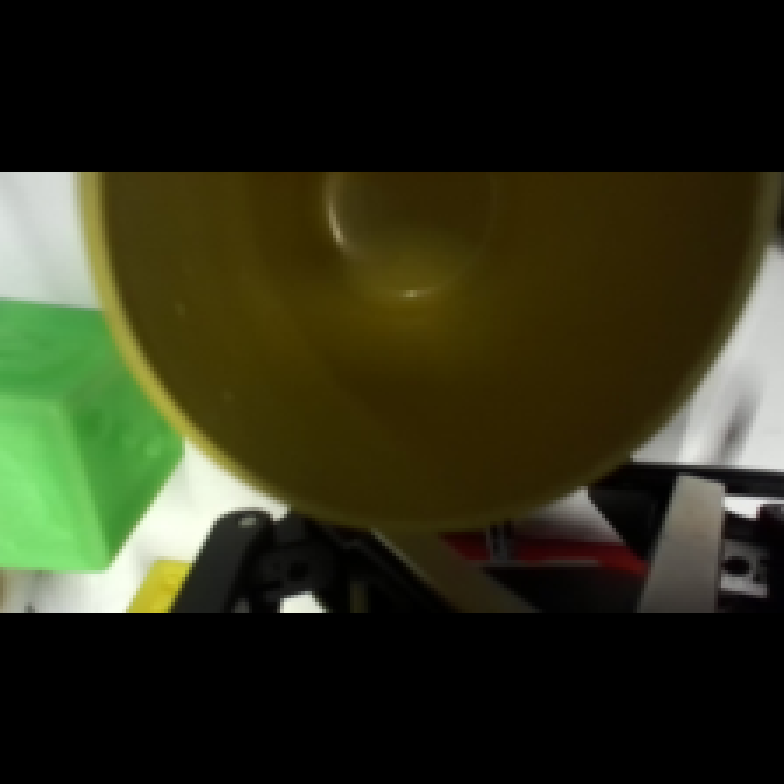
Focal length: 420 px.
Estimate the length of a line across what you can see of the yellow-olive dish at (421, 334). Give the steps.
Physical span: about 7.9 cm
Edge pixels: (127, 350), (715, 350)
Span in pixels = 715 - 127 = 588 px
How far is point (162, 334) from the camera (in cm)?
6.0
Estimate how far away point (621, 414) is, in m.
0.067
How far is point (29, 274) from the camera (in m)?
0.131
